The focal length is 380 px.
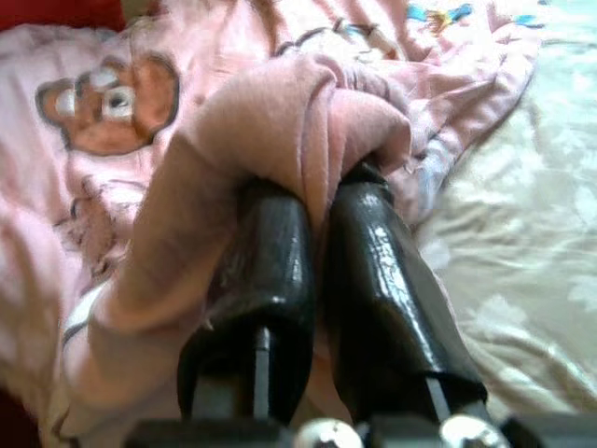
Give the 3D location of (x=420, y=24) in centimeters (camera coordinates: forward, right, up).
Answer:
(56.9, 19.0, 29.6)

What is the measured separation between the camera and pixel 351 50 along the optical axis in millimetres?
569

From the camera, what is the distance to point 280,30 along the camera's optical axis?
1.926 feet

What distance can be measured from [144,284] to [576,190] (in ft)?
1.561

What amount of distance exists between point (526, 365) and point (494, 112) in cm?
30.8

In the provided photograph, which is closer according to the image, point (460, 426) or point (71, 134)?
point (460, 426)

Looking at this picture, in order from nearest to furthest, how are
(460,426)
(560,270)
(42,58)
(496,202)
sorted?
(460,426) < (560,270) < (496,202) < (42,58)

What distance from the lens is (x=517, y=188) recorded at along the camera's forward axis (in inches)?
16.67

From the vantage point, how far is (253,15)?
630mm

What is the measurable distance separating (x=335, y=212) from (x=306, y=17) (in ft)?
2.091

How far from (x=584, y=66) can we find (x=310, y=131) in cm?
66.0

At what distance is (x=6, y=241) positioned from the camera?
0.357 m

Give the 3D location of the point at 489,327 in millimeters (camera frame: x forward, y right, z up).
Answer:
(334, 175, -99)

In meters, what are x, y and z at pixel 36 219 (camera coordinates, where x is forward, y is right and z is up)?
(0.386, -0.269, -0.002)

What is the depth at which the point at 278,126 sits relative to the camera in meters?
0.069

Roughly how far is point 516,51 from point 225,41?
434mm

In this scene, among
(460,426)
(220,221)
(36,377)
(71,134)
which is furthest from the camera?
(71,134)

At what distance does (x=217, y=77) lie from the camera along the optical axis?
0.539m

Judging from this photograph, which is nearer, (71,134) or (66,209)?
(66,209)

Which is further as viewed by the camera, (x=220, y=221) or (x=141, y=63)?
(x=141, y=63)

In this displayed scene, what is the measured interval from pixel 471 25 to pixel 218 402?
0.685 metres

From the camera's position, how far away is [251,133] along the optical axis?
0.072m

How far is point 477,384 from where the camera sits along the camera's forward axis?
6.8 cm
